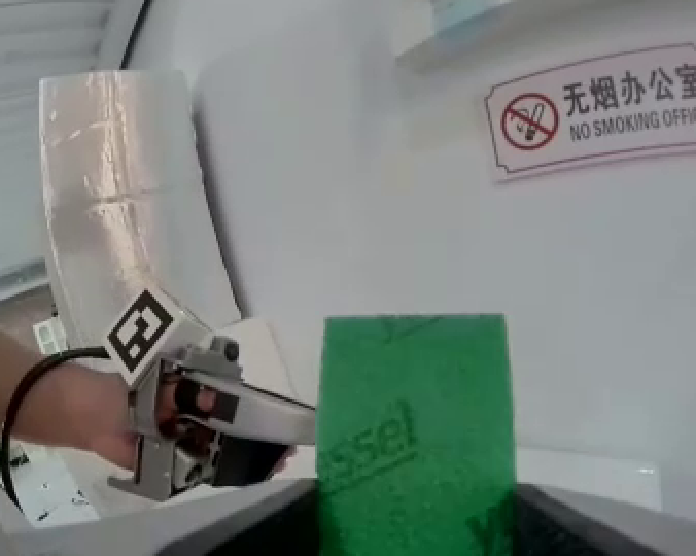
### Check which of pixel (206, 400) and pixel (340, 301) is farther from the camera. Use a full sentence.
Between pixel (206, 400) and pixel (340, 301), the more distant from the lens is pixel (340, 301).

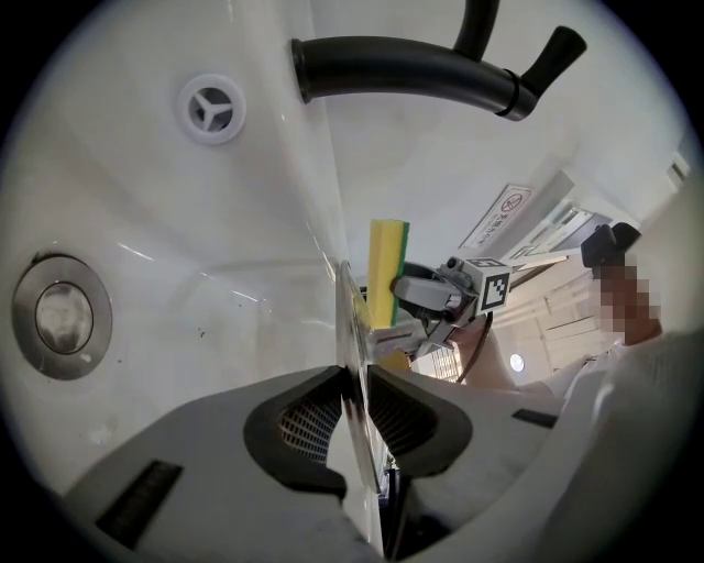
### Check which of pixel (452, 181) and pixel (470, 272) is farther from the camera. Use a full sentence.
Between pixel (452, 181) and pixel (470, 272), the more distant from the lens is pixel (452, 181).

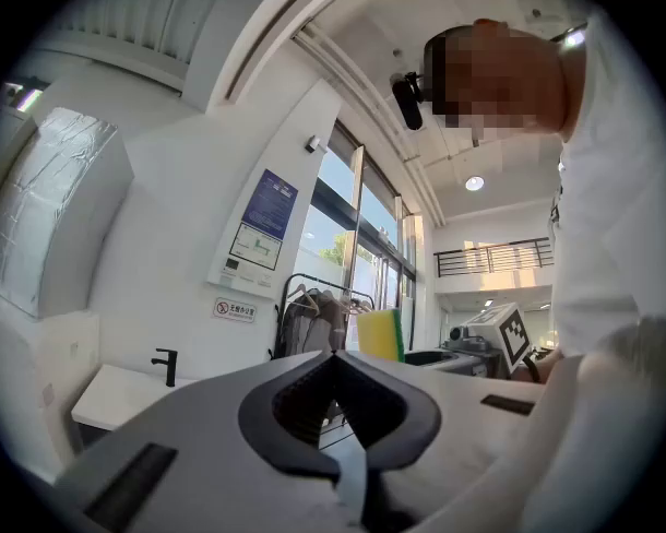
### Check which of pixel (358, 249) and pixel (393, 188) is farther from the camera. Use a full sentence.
Between pixel (358, 249) and pixel (393, 188), the more distant from the lens is pixel (393, 188).

